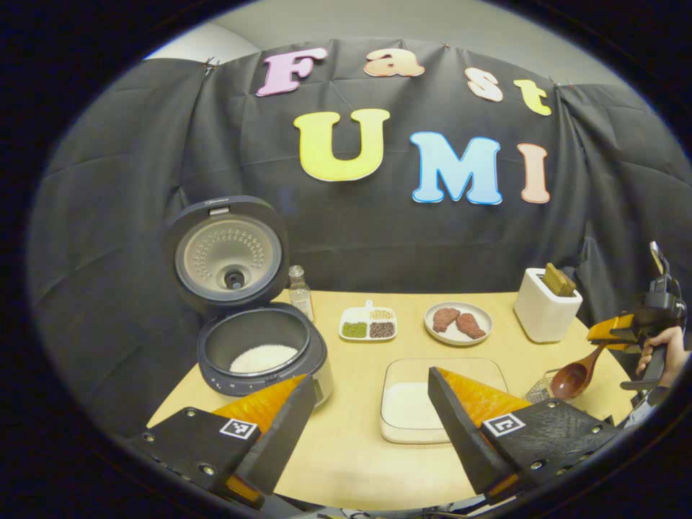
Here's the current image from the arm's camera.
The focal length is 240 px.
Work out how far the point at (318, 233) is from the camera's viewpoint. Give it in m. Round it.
0.90 m.
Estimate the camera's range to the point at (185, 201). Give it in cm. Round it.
83 cm.
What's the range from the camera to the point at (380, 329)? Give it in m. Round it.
0.65 m.
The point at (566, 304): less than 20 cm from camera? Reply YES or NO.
NO.
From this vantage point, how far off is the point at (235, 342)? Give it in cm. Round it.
44 cm.
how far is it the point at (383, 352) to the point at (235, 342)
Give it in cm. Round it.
37 cm.
